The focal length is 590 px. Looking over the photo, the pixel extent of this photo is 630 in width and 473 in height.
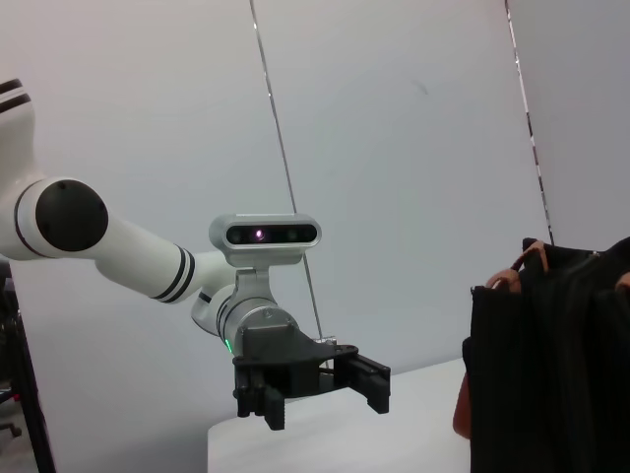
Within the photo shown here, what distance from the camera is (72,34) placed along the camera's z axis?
87.3cm

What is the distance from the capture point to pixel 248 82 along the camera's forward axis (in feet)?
3.018

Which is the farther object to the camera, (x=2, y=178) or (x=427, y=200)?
(x=427, y=200)

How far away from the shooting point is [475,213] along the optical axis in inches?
39.27

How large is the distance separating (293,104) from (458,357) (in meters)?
0.497

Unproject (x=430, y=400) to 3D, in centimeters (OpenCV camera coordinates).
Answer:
(16.0, 23.8, 87.7)

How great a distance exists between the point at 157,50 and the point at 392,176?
40.8 cm

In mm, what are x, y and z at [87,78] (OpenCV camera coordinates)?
(-343, -233, 880)

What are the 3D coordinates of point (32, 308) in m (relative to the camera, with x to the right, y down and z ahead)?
(-0.422, 0.104, 0.881)

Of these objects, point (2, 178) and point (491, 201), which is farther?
point (491, 201)

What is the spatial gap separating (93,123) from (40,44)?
130 millimetres

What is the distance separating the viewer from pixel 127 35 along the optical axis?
2.909 feet

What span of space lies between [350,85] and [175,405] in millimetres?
570

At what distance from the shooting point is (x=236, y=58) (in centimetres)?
91.4

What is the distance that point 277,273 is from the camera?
0.950 m

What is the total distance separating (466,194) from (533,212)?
122 mm

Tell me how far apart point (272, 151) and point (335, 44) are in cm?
19.3

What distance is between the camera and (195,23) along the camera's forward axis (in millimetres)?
901

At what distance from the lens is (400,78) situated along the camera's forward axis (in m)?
0.956

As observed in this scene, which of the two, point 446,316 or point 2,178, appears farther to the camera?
point 446,316

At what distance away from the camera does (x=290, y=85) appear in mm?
929
